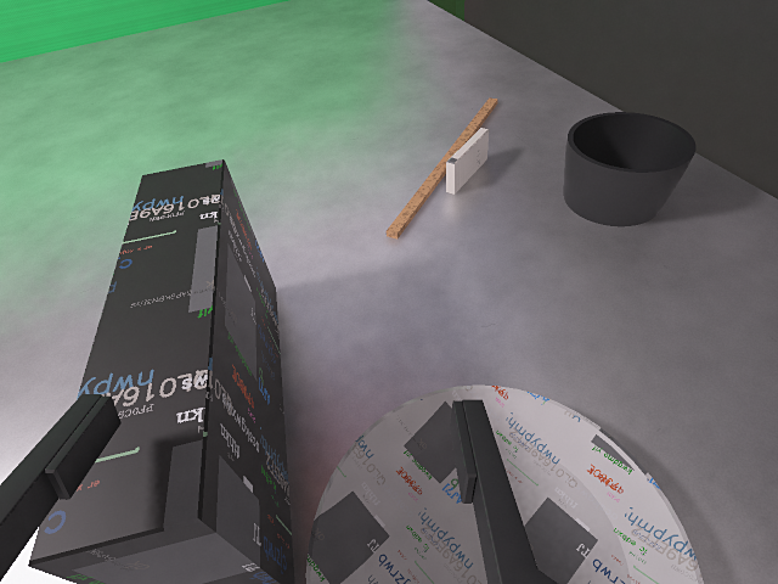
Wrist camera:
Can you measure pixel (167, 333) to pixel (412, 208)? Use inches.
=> 8.3 in
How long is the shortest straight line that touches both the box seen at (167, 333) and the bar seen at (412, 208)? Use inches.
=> 3.2 in
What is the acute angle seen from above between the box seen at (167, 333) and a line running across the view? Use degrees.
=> 78°
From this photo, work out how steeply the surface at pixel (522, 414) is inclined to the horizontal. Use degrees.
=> 28°
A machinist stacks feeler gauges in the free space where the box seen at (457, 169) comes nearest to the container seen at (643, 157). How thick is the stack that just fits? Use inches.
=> 2.4 in
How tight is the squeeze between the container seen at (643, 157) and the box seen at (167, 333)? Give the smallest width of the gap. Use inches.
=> 7.8 in
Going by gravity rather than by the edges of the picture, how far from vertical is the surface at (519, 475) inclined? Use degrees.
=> 90°
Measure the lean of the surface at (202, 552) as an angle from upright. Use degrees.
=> 0°
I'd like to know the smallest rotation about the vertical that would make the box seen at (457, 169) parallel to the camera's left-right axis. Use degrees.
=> 55°
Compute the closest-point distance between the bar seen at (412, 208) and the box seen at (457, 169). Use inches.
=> 0.4 in
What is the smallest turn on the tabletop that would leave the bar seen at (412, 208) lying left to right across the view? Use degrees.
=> 62°
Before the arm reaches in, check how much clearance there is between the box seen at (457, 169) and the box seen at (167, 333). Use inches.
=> 5.7 in
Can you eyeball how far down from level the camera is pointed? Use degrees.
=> 47°
